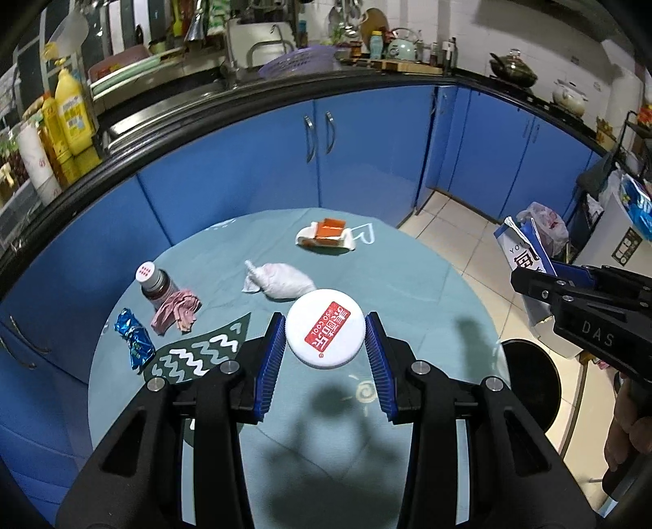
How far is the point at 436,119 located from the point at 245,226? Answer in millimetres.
approx 999 millimetres

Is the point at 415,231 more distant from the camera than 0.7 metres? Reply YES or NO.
YES

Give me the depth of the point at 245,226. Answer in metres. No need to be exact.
Roughly 0.40 metres.

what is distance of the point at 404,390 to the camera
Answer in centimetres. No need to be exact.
Around 7 centimetres.

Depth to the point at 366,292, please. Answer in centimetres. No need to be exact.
Estimated at 31 centimetres.

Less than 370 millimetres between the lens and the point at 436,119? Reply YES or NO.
NO

